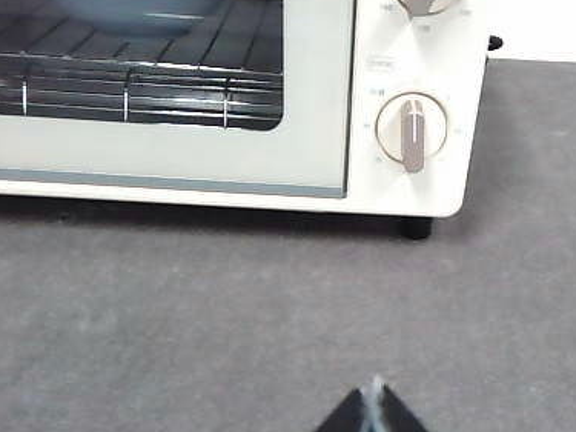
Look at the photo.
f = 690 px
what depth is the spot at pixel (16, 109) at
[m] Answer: 0.371 meters
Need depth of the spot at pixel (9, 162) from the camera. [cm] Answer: 38.1 centimeters
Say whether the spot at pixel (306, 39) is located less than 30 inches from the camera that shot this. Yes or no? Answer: Yes
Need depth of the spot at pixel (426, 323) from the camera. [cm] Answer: 33.8 centimeters
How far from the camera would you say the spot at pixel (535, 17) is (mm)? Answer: 727 millimeters
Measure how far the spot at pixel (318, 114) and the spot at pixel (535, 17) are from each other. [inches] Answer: 18.7 inches
